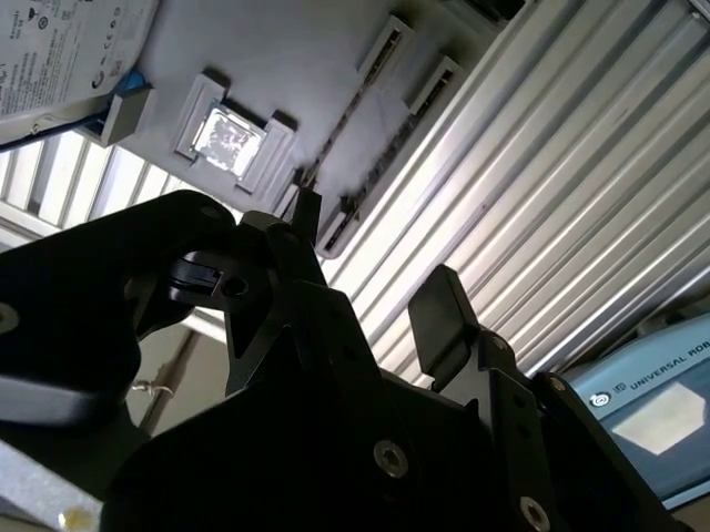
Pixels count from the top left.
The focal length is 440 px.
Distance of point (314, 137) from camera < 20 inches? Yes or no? yes
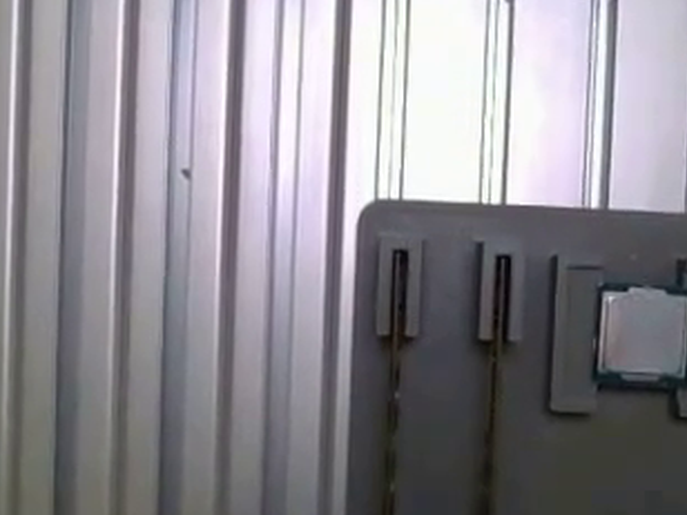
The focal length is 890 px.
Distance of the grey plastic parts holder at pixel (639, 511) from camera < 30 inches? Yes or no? yes
